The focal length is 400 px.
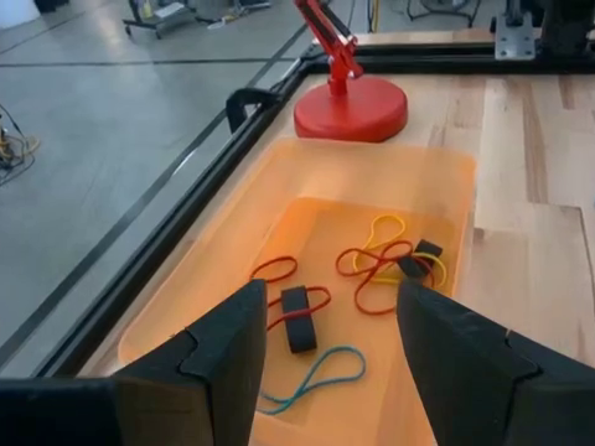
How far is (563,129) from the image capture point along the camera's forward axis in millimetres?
445

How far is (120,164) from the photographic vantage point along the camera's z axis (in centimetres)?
228.6

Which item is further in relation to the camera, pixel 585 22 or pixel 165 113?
pixel 165 113

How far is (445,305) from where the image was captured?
0.087 m

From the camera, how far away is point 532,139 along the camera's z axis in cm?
44.1

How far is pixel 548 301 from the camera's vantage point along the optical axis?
29.3 cm

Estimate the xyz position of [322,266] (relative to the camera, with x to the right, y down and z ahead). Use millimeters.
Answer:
(22, 38, 351)

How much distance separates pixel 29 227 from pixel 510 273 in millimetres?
2242

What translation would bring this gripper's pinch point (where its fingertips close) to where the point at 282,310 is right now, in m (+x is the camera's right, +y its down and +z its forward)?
(-0.022, 0.050, 0.210)

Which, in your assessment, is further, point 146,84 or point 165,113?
point 146,84

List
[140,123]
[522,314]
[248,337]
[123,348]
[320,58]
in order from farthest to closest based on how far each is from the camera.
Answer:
1. [140,123]
2. [320,58]
3. [522,314]
4. [123,348]
5. [248,337]

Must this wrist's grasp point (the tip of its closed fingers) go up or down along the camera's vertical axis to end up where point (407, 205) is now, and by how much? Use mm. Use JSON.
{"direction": "up", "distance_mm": 37}

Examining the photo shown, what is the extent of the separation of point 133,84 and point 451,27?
2.443 meters

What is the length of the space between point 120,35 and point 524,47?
459.7 cm

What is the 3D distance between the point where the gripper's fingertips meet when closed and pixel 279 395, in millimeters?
189

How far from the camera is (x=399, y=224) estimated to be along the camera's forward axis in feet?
1.224

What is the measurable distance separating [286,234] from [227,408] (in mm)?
321

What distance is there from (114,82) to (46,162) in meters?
1.106

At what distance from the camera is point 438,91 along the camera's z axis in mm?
553

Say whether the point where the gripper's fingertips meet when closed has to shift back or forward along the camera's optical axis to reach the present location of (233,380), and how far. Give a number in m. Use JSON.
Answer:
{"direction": "back", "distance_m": 0.039}

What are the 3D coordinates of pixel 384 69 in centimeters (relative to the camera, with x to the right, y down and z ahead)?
(13.4, -23.5, 61.8)

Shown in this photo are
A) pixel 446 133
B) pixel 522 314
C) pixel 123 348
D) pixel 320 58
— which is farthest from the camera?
pixel 320 58

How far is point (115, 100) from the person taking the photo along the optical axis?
2.952m

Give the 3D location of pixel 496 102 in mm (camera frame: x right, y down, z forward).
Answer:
(253, -154, 510)

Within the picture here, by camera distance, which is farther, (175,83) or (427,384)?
(175,83)

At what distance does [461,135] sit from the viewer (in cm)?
46.7

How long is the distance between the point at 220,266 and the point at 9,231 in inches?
83.98
